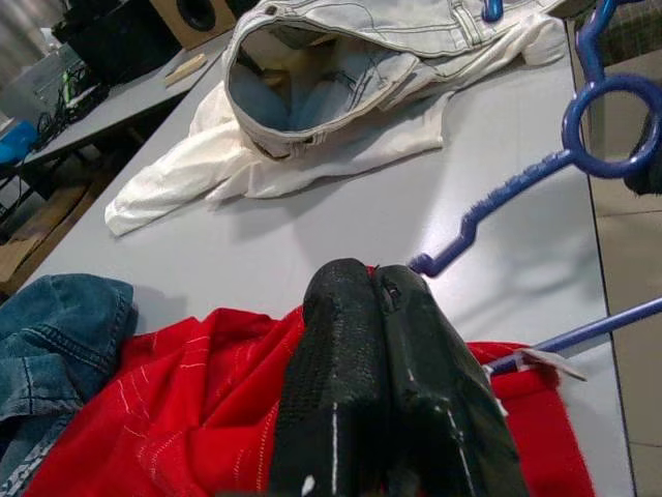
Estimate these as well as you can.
**Question:** Along the viewing direction, how far away is pixel (183,335), in mm?
**Answer:** About 324 millimetres.

**Question:** Along the viewing direction, how far away is pixel (151,337), in mm?
**Answer:** About 344 millimetres.

**Question:** Along the viewing direction, how far away is pixel (545,280), in mm?
**Answer:** About 235 millimetres.

**Question:** Along the viewing direction, how far away is pixel (330,351), in mm?
**Answer:** About 62 millimetres.

**Question:** Along the viewing direction, how far away is pixel (630,483), in mm?
**Answer:** About 161 millimetres.

**Question:** Along the viewing direction, how far away is pixel (305,42), in mm?
**Answer:** About 409 millimetres.

**Question:** Judge whether pixel (137,442) lies more than 150 millimetres away from the camera. Yes or no?
**Answer:** Yes.

**Question:** how far apart pixel (545,280) and pixel (630,483)
(in mm)
**Answer:** About 105 millimetres.

